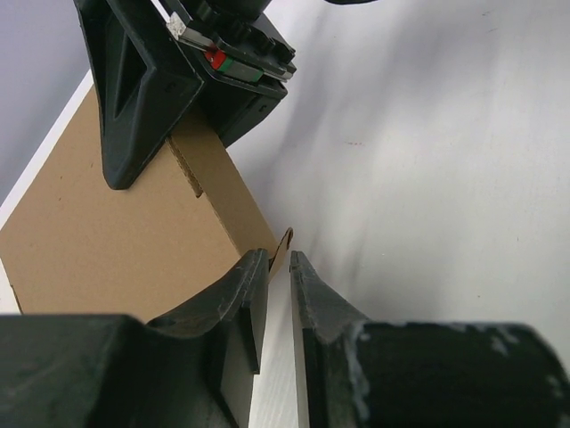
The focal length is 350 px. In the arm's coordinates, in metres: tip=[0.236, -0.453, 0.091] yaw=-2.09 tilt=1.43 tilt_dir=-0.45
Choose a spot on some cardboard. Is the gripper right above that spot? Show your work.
Cardboard: pixel (87, 247)
Going straight down, the gripper lands at: (336, 302)
Offset right in the picture ≈ -0.129 m
Offset up in the picture ≈ 0.026 m
Picture right, in the arm's axes = (cos(yaw), sin(yaw)) = (cos(-2.09), sin(-2.09)) = (-0.496, -0.868)
Picture up, in the arm's axes = (-sin(yaw), cos(yaw)) = (0.868, -0.496)
Move = offset right * picture right + offset up * picture up = -0.129 * (-0.496, -0.868) + 0.026 * (0.868, -0.496) = (0.087, 0.099) m
New position = tip + move = (0.236, -0.453) + (0.087, 0.099) = (0.323, -0.354) m
Distance to move = sqrt(0.087^2 + 0.099^2) = 0.132 m
Lined up (within 0.02 m)? 0.132 >= 0.02, so no
